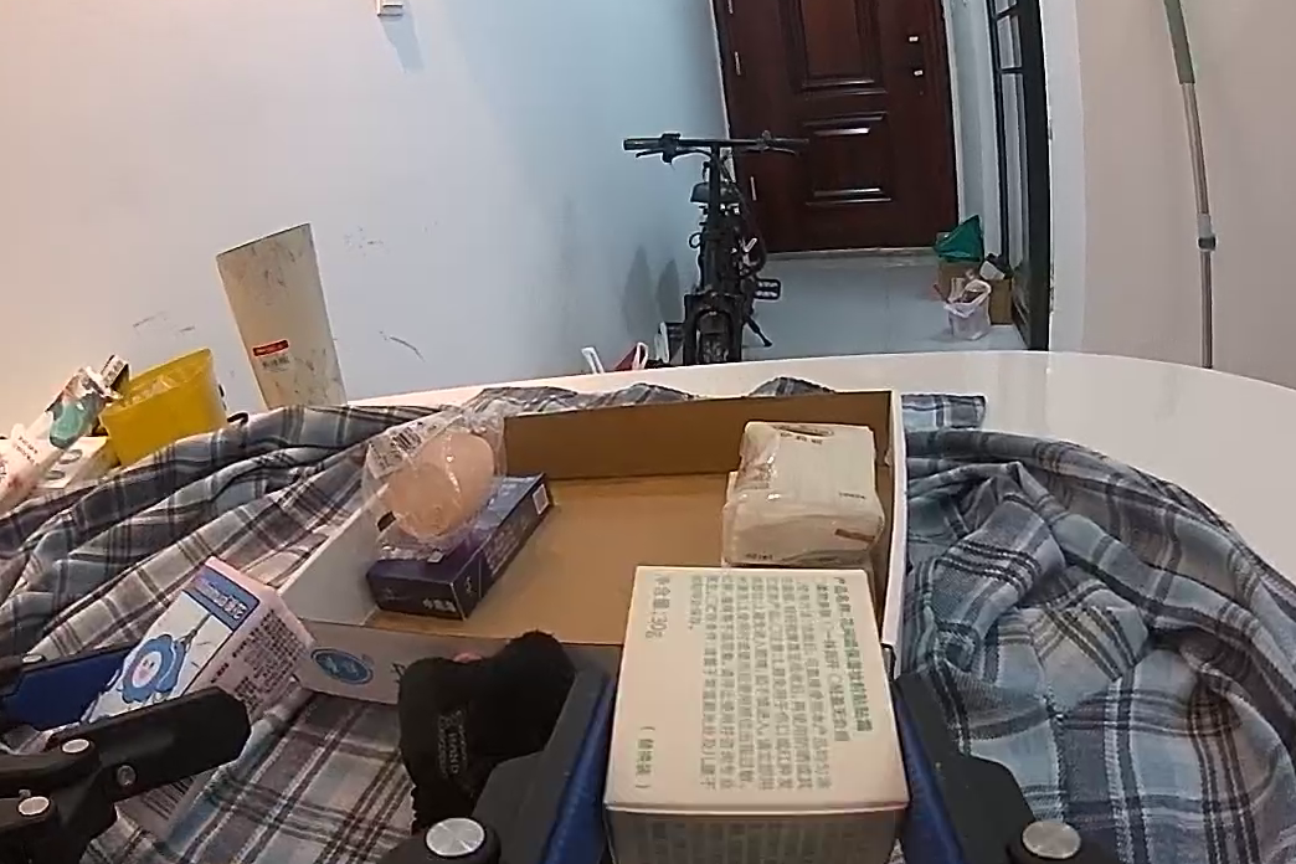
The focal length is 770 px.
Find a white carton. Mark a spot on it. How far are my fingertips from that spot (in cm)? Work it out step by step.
Where the fingertips would meet: at (747, 708), depth ≈ 12.9 cm
White carton: at (755, 764), depth ≈ 10.0 cm
Ahead = object depth − fingertip depth = 10.0 − 12.9 = -2.9 cm
Right of the fingertips ≈ 0.1 cm
Down from the fingertips ≈ 0.0 cm
Total distance = √(ahead² + right² + down²) = √((-2.9)² + 0.1² + 0.0²) = 2.9 cm
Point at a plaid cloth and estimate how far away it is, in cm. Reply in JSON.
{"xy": [1168, 702], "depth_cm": 21.8}
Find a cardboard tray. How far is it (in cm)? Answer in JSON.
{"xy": [637, 478], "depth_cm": 40.5}
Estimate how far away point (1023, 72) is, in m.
2.103
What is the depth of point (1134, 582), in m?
0.254
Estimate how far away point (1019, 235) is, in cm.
246.7
